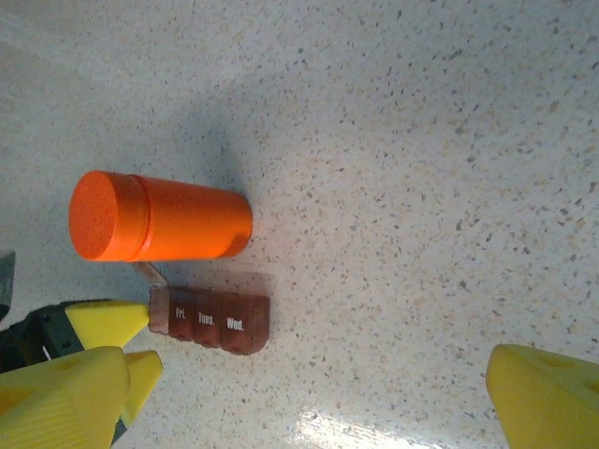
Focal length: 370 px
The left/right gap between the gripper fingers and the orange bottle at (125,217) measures 4 in to the left.
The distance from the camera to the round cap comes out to 7 in.
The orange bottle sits 8 in from the camera.
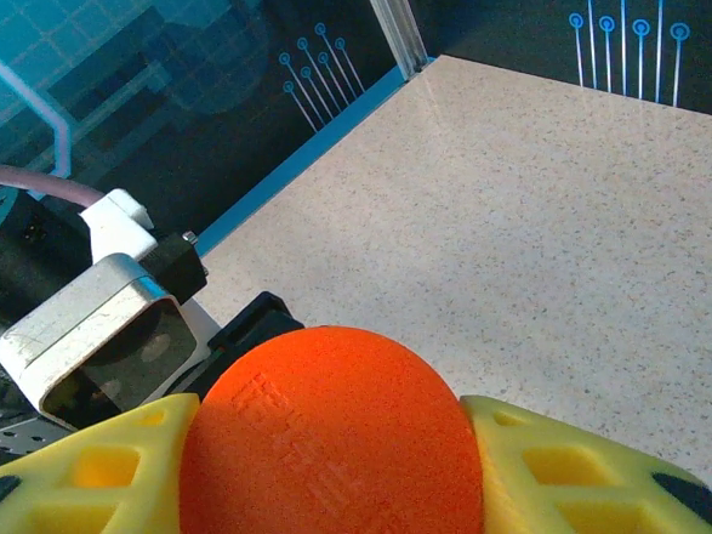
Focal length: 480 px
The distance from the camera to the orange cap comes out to 3 in.
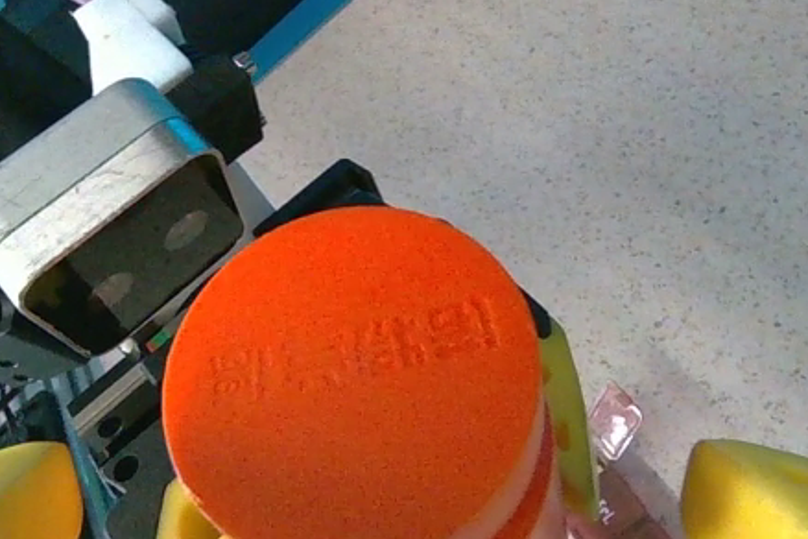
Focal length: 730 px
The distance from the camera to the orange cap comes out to 3 in.
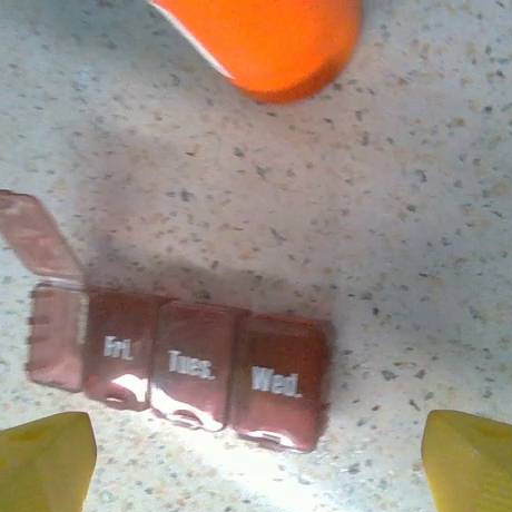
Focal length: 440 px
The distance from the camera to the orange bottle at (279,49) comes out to 5 in.
